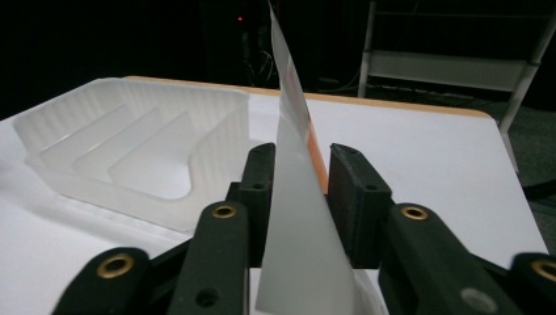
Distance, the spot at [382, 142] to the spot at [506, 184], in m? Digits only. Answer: 0.141
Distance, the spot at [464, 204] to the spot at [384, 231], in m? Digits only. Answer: 0.270
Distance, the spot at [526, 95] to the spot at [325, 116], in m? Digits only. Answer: 2.091
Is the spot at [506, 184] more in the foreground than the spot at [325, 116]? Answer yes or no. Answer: Yes
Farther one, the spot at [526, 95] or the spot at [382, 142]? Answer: spot at [526, 95]
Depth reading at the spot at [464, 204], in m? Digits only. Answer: 0.287
